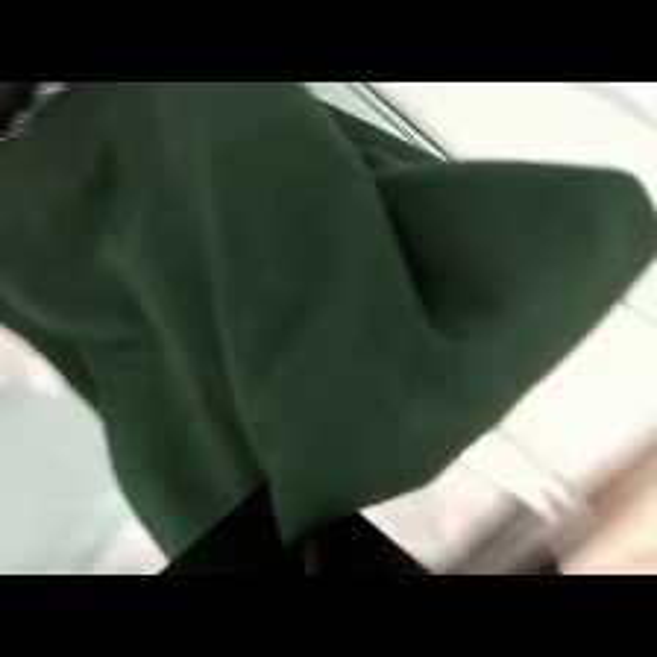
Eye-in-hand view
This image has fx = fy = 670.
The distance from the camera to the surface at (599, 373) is 41.4 cm.
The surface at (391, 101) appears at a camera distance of 34.5 cm.
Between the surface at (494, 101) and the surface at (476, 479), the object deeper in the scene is the surface at (476, 479).
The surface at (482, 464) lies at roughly 43.4 cm from the camera.
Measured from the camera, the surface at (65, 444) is 41.1 cm away.
